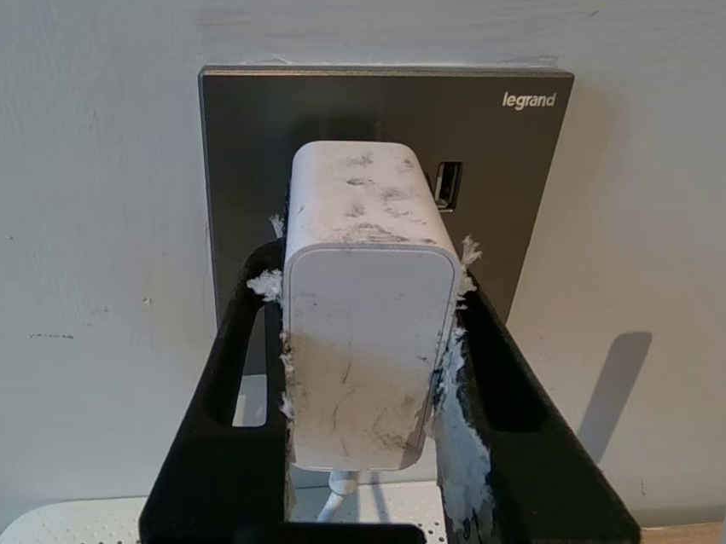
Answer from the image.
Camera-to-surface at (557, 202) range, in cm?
15.2cm.
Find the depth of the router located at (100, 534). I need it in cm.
17.8cm.
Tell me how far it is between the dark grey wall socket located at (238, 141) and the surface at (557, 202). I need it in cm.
8.5cm.
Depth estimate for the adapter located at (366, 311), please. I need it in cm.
9.5cm.
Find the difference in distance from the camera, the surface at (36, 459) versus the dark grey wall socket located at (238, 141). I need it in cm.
5.4cm.
